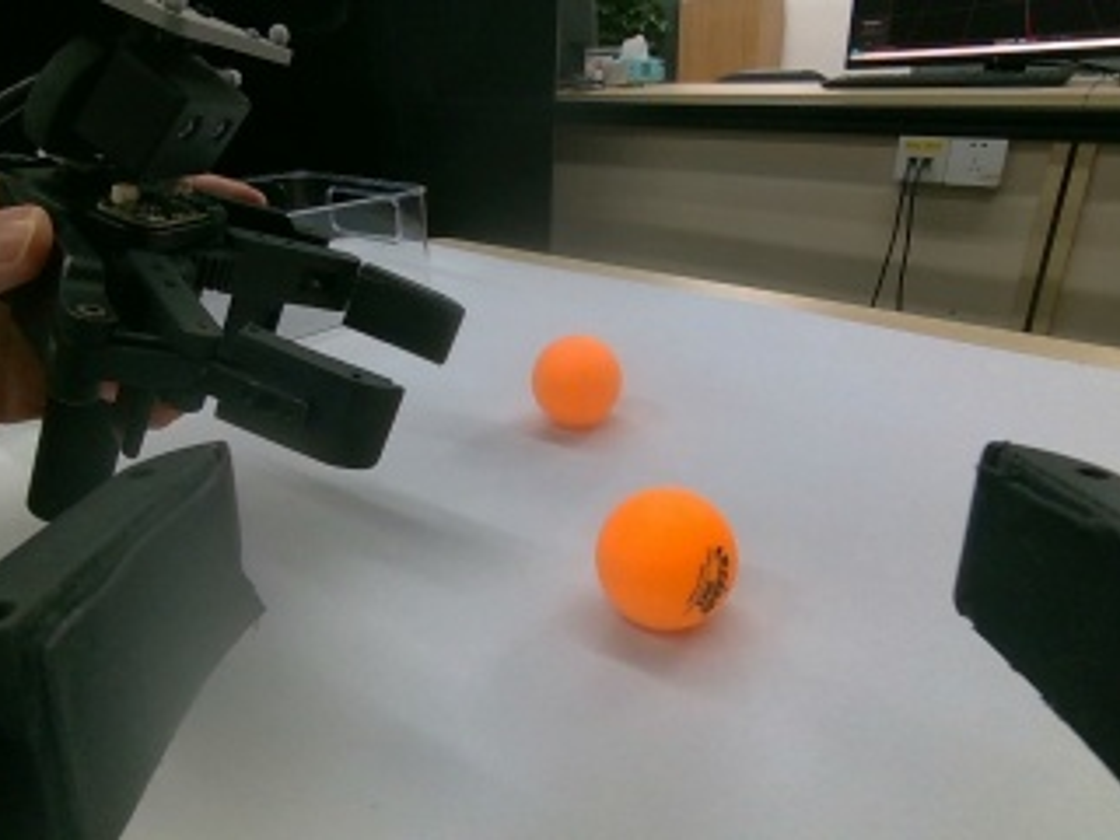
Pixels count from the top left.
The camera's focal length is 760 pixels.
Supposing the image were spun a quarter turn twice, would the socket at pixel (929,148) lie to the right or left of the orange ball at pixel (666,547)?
left
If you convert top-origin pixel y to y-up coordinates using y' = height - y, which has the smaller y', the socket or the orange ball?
the orange ball
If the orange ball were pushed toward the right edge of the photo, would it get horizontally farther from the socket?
no
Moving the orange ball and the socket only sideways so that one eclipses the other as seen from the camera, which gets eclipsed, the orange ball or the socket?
the socket
